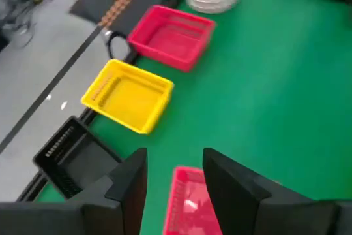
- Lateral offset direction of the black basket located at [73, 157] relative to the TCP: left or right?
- Left
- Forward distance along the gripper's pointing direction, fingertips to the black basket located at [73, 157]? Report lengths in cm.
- About 27.6 centimeters
